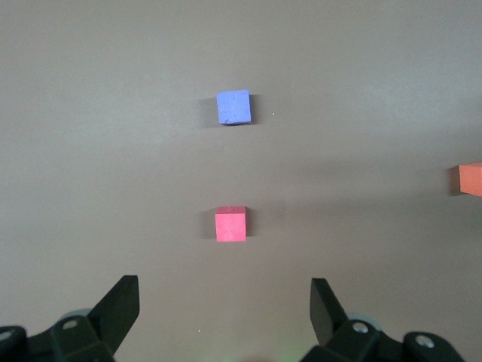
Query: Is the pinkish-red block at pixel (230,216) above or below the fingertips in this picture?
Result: above
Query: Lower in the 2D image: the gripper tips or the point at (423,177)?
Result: the gripper tips
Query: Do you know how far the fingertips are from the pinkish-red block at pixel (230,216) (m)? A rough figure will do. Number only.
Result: 0.43
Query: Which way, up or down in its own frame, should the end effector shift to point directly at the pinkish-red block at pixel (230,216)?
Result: down
